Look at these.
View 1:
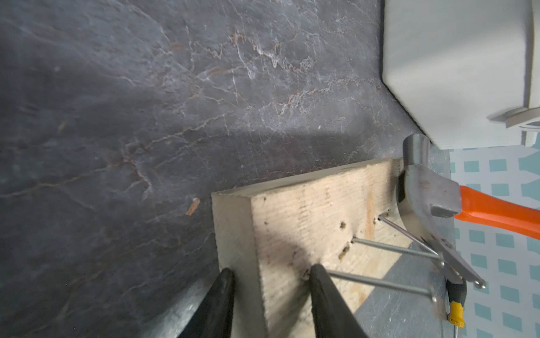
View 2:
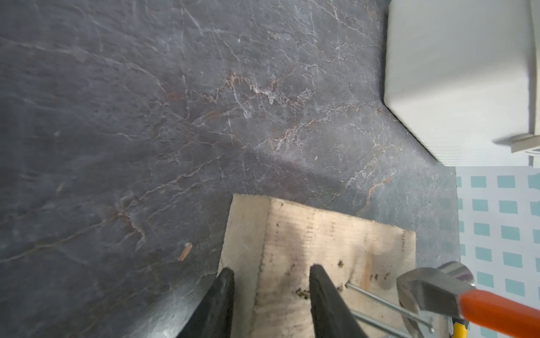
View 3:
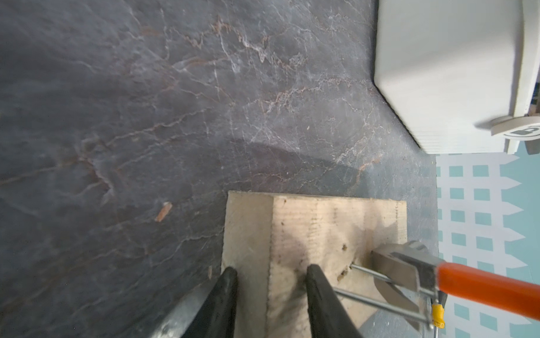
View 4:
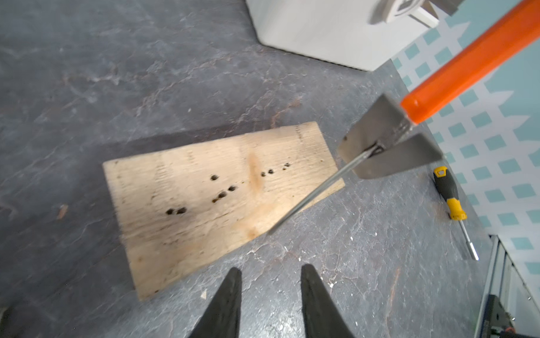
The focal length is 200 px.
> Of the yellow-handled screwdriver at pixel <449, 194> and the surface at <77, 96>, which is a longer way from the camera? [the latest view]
The yellow-handled screwdriver at pixel <449, 194>, I'd say.
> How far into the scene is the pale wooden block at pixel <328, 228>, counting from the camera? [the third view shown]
It's about 0.110 m away.
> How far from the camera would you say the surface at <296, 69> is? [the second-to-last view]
The surface at <296, 69> sits about 0.158 m away.
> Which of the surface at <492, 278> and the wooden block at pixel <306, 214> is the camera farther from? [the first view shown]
Probably the surface at <492, 278>.
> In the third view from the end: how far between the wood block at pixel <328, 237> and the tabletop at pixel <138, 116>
Estimated: 0.119 m.
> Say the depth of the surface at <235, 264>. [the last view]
Close to 0.177 m.
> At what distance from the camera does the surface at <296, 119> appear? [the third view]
It's roughly 0.157 m from the lens.
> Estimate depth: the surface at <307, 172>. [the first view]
Around 0.160 m.
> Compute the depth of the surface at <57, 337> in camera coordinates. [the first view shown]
0.069 m from the camera.
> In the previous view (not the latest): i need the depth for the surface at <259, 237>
Roughly 0.088 m from the viewpoint.
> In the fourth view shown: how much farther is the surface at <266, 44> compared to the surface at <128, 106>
by 0.112 m
